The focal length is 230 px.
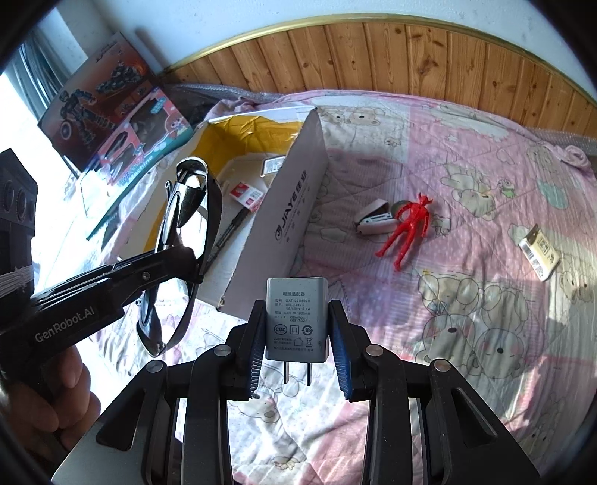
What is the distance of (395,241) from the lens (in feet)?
0.98

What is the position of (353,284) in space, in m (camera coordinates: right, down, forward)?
(0.075, 0.048, 0.288)

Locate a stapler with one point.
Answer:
[375, 222]

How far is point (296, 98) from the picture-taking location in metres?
0.54

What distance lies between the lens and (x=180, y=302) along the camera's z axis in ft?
0.46

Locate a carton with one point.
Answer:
(539,252)

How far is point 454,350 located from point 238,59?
0.80 m

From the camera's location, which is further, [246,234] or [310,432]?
[246,234]

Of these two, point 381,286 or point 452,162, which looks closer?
point 381,286

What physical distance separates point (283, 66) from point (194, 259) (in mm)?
595

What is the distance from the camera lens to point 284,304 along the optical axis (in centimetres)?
11.0

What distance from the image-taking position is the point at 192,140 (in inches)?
14.36

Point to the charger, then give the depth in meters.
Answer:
[296,321], 0.106 meters

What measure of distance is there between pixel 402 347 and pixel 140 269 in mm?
270

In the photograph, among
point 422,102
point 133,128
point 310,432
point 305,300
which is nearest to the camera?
point 305,300

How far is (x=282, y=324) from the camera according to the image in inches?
4.21

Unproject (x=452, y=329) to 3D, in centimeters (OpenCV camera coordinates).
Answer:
(19.3, 10.1, 22.2)

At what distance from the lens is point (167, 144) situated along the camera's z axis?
1.691 ft

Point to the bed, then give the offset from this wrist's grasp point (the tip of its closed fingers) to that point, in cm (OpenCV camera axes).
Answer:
[373, 156], offset (13.9, -19.9, 24.6)

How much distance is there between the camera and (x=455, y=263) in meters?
0.26

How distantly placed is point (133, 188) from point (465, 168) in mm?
796
